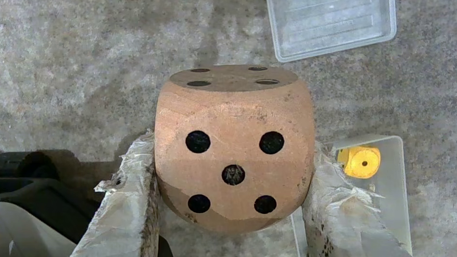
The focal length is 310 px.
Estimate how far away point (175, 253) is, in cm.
60.5
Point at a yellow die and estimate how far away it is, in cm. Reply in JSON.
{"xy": [359, 162], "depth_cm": 48.0}
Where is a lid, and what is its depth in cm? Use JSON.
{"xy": [329, 18], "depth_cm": 47.8}
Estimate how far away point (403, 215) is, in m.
0.49
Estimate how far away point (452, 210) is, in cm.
54.4
